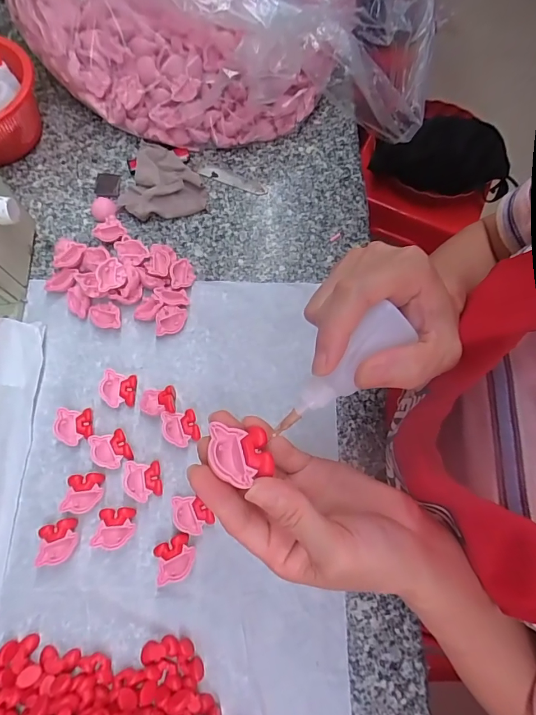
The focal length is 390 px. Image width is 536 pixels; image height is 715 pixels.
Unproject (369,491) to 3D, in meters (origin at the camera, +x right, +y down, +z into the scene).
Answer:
(0.060, 0.079, 0.233)

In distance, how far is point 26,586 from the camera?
342 mm

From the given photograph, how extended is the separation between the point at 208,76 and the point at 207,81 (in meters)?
0.014

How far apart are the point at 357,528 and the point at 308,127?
0.509 meters

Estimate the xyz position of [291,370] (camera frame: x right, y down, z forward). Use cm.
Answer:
(2.4, 1.3, 41.5)

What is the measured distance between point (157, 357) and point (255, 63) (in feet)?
1.109

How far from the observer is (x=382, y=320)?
7.57 inches

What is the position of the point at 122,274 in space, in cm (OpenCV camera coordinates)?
(-15.2, -8.7, 41.2)

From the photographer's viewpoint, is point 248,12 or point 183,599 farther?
point 248,12

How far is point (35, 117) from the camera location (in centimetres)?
46.6

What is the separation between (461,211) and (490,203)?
0.180 ft

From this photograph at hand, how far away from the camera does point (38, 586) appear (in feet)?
1.110

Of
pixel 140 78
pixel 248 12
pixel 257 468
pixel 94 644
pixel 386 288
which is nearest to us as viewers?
pixel 386 288

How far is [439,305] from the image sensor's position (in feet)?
0.665

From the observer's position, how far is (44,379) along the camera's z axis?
404 mm

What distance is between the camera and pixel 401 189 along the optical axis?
2.526ft

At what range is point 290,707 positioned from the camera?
0.319 metres

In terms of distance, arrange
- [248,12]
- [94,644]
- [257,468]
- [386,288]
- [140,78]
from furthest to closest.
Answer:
[140,78] > [248,12] > [94,644] > [257,468] > [386,288]

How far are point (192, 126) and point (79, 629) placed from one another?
1.776ft

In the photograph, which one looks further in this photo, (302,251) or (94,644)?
(302,251)

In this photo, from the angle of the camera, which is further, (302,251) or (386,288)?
(302,251)

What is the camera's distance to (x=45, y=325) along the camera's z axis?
41.3cm

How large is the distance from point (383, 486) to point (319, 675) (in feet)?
0.692
